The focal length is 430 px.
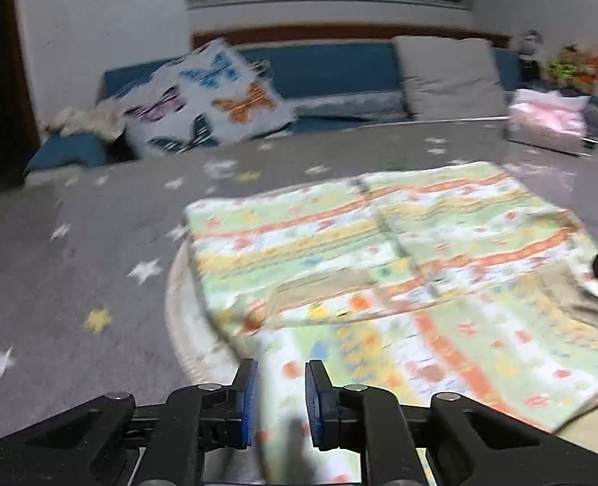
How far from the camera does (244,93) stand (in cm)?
153.9

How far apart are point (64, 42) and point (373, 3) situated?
6.110ft

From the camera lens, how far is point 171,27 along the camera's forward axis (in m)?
1.71

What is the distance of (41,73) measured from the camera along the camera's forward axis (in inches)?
62.17

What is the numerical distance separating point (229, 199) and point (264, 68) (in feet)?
4.91

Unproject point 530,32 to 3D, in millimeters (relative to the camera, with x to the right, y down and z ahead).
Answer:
(1433, -1311, 2099)

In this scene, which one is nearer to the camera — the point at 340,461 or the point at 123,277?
the point at 340,461

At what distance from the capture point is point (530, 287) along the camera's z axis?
25.1cm

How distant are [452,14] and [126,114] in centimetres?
242.5

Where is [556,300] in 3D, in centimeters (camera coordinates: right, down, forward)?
(16.9, 3.5, 24.0)

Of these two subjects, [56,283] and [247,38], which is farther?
[247,38]

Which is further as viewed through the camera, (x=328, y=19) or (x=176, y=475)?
(x=328, y=19)

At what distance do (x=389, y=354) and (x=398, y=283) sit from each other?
0.271ft

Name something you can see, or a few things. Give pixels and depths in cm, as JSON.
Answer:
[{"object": "patterned cloth", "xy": [398, 266], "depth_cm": 30.1}, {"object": "grey star-printed table", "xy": [11, 277], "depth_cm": 31.0}]

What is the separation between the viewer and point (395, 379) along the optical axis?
0.648 feet

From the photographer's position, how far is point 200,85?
149.6 centimetres

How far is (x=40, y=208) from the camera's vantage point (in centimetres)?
43.6

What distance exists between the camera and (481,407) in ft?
0.30
